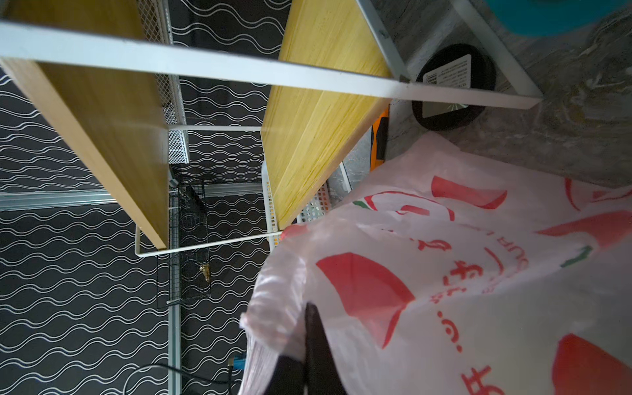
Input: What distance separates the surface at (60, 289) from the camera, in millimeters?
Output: About 624 millimeters.
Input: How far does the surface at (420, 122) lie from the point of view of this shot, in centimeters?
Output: About 27.1 centimeters.
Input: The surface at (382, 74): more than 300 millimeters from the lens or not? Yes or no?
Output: No.
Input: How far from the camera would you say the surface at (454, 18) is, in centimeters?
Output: About 24.5 centimeters.
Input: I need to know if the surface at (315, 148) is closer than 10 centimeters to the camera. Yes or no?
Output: No.
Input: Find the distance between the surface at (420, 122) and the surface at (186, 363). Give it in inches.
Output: About 33.2 inches.
